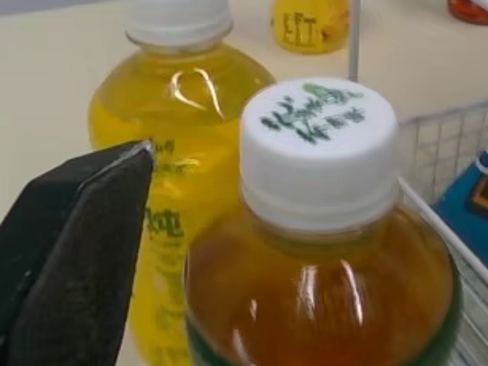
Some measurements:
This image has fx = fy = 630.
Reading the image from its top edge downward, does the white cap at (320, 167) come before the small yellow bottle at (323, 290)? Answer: Yes.
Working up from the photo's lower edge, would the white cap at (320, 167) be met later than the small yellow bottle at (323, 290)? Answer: Yes.
